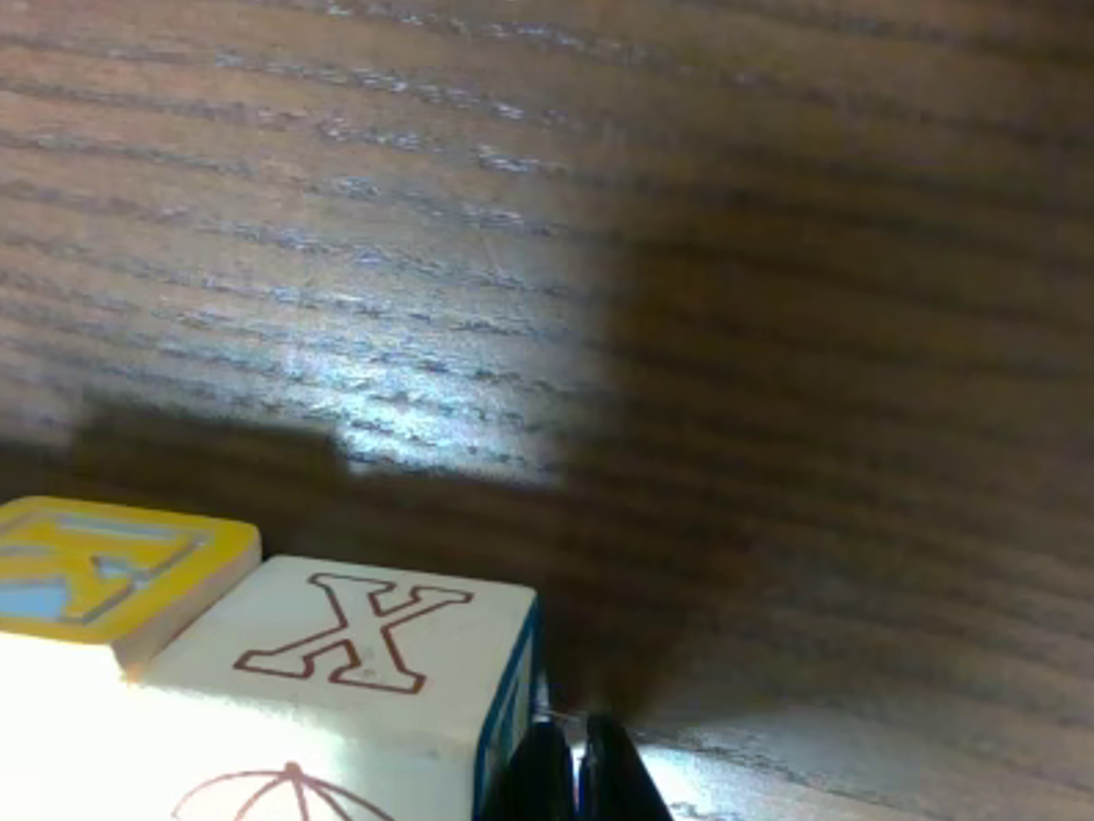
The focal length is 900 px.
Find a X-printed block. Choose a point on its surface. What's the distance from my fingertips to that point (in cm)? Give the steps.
Where the fingertips would meet: at (557, 798), depth ~ 9.5 cm
X-printed block: at (332, 706), depth ~ 7.6 cm
Ahead = object depth - fingertip depth = 7.6 - 9.5 = -1.9 cm
Right of the fingertips ~ -1.9 cm
Down from the fingertips ~ -1.5 cm
Total distance = sqrt(ahead**2 + right**2 + down**2) = sqrt((-1.9)**2 + (-1.9)**2 + (-1.5)**2) = 3.1 cm
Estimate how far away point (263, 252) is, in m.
0.090
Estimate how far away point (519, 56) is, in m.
0.082
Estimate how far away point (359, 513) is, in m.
0.097
